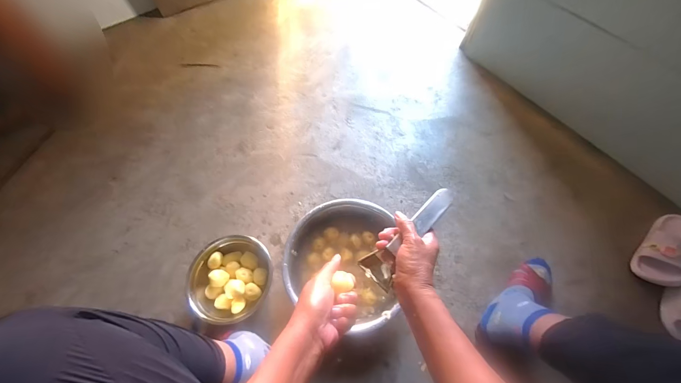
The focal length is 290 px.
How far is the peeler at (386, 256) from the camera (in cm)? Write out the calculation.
Opposite edges: (447, 188), (378, 285)
Real size ~ 18.1 cm
Size in pixels = sqrt((447 - 378)**2 + (285 - 188)**2) = 119 px
Distance = focal length * real size / size in pixels = 290 * 18.1 / 119 = 44.1 cm
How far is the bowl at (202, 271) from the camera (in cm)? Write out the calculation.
Opposite edges: (228, 235), (228, 325)
Real size ~ 21.0 cm
Size in pixels = 325 - 235 = 90 px
Distance = focal length * real size / size in pixels = 290 * 21.0 / 90 = 67.7 cm
